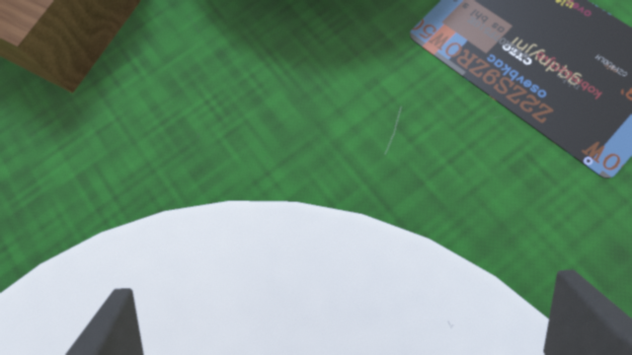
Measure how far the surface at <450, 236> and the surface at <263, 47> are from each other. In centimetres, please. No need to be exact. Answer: 10
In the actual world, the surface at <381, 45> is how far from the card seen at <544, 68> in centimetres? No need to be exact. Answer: 6
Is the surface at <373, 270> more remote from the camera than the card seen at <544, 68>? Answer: Nope.
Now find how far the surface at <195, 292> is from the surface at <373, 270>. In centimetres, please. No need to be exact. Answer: 5
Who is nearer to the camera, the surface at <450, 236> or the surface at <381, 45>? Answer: surface at <450, 236>
